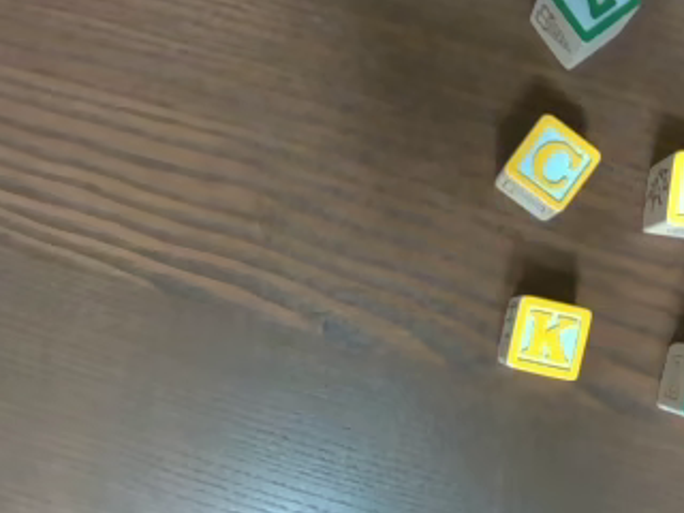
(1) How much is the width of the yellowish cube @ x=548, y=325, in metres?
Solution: 0.034
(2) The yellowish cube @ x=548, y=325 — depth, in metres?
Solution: 0.285
